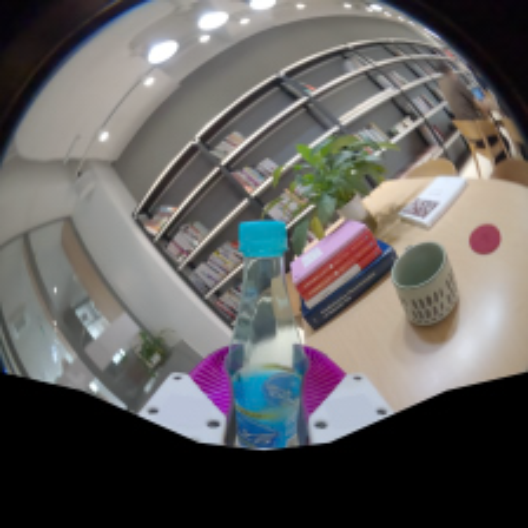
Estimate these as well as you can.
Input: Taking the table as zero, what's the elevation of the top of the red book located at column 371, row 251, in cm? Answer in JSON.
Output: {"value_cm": 8.6}
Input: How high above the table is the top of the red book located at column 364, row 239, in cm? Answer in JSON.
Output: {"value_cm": 10.6}
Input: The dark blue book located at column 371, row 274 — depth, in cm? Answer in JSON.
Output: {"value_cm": 40.3}
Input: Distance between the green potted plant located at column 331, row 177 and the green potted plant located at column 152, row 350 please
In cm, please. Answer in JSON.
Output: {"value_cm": 250.1}
